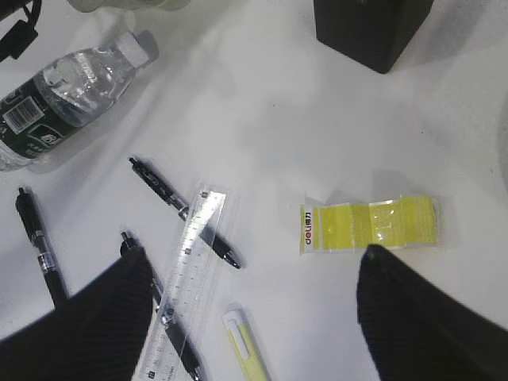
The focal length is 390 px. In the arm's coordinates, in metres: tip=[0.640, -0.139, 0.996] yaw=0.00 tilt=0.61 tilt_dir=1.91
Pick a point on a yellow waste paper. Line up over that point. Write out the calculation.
Yellow waste paper: pixel (368, 225)
Going straight down, the gripper lands at: (303, 241)
Error right in the picture ≈ 0.051 m
Error up in the picture ≈ 0.013 m
Picture right, in the arm's axes = (cos(yaw), sin(yaw)) = (cos(0.00), sin(0.00)) = (1.000, 0.000)
Picture up, in the arm's axes = (-sin(yaw), cos(yaw)) = (0.000, 1.000)
Move = error right · picture right + error up · picture up = 0.051 · (1.000, 0.000) + 0.013 · (0.000, 1.000) = (0.051, 0.013) m
Target = tip + move = (0.640, -0.139) + (0.051, 0.013) = (0.691, -0.126) m
Distance to move = √(0.051² + 0.013²) = 0.053 m
Already lined up (within 0.02 m)? 0.053 ≥ 0.02, so no
